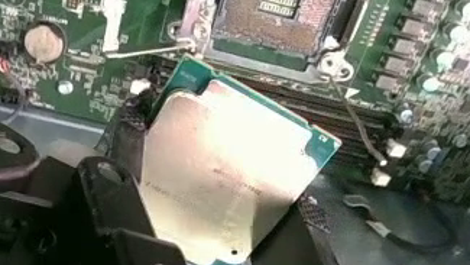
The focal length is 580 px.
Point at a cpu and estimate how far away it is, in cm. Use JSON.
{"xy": [224, 178], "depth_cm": 14.9}
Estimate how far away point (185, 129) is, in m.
0.142
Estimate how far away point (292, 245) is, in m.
0.147
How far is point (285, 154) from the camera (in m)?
0.146
